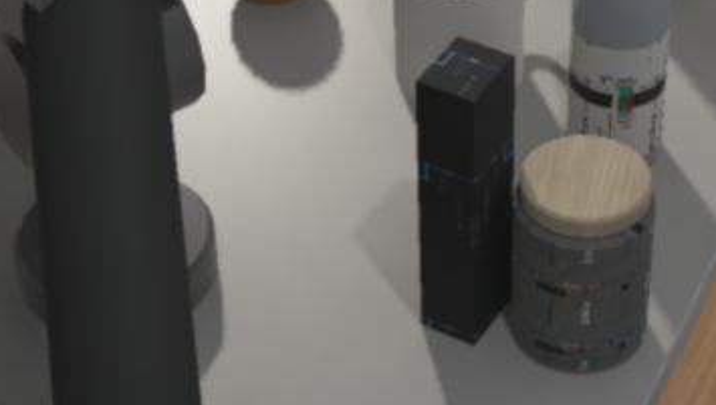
the jar at 581,252 z-depth	1.25 m
camera depth of the box at 464,188	1.25 m
depth reading for the bottle at 620,41	1.37 m
far object the point at 698,67 vs the point at 446,200	the point at 698,67
